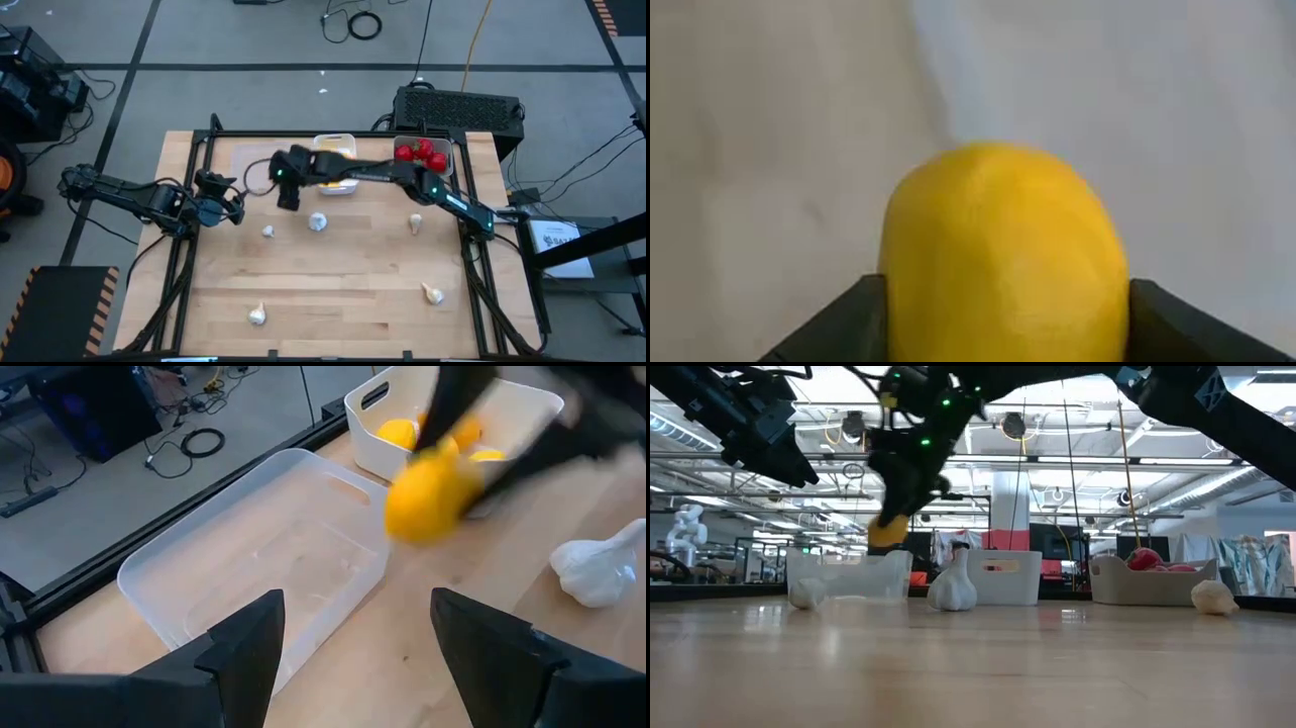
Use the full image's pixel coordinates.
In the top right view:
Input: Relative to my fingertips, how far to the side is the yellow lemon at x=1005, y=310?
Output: left: 4 mm
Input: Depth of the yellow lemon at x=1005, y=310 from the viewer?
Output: 91 mm
